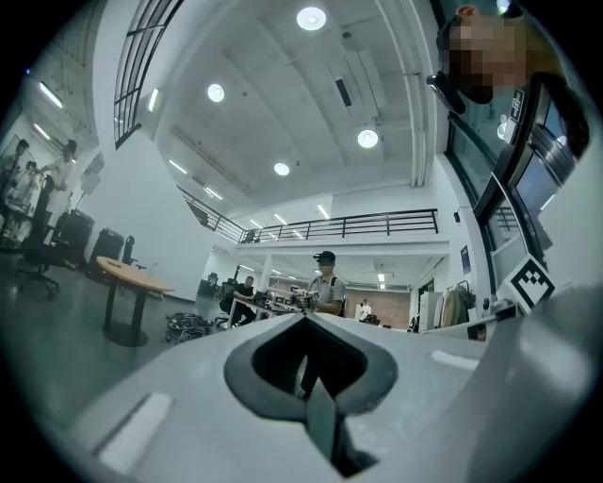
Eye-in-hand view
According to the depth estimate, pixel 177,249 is three hundred centimetres from the camera.
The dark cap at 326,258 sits one hundred forty-six centimetres from the camera.
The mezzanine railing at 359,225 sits three hundred seventy-seven centimetres from the camera.
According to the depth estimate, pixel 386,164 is three hundred eighty-nine centimetres from the camera.
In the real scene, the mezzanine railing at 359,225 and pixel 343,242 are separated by seventy-three centimetres, point to point.
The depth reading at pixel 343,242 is three hundred fifty-eight centimetres.
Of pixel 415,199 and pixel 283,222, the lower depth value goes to pixel 415,199.
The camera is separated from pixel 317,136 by three hundred eighty-three centimetres.
